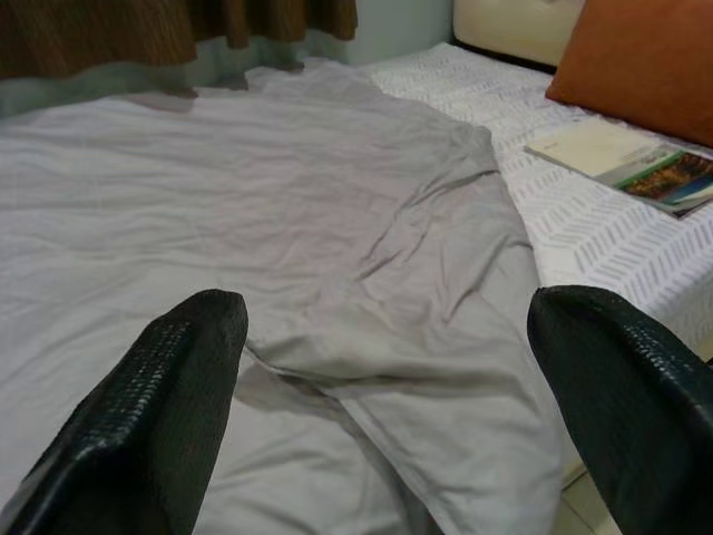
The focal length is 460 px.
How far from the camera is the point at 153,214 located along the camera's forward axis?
62.6cm

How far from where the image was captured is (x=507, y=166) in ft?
2.519

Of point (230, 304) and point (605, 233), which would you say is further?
point (605, 233)

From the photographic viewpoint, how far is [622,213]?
64.4cm

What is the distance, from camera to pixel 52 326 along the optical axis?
17.91 inches

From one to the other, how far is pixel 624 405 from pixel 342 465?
0.306 meters

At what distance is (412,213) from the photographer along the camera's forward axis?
575mm

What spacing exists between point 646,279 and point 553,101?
56.6 cm

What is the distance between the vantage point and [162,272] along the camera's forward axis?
527 millimetres

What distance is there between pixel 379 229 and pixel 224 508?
354 millimetres

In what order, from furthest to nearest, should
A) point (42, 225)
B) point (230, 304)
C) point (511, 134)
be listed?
point (511, 134) > point (42, 225) > point (230, 304)

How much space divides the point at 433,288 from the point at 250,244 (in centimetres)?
24.8

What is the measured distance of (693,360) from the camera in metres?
0.065

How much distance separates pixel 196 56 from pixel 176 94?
0.342 ft

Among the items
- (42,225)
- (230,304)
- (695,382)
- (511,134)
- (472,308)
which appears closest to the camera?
(695,382)

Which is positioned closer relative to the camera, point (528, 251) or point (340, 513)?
point (340, 513)

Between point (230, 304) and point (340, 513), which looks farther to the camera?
point (340, 513)

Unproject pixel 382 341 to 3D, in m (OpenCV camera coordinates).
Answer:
(0.018, 0.059, 0.361)

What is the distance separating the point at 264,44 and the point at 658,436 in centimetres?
113.7

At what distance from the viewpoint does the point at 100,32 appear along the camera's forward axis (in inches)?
33.28

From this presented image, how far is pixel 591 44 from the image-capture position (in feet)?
2.913

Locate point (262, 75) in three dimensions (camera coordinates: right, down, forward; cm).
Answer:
(-22.2, -43.9, 102.7)

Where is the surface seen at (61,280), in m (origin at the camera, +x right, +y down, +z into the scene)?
(-0.340, 0.014, 0.513)
